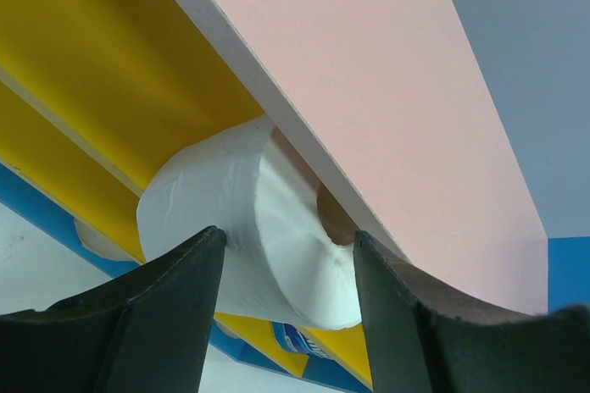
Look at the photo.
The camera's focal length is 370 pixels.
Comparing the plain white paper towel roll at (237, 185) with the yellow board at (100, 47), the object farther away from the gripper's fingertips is the yellow board.
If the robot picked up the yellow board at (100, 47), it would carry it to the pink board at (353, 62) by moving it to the right in the frame.
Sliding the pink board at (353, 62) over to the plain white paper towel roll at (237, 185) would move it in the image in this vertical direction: down.
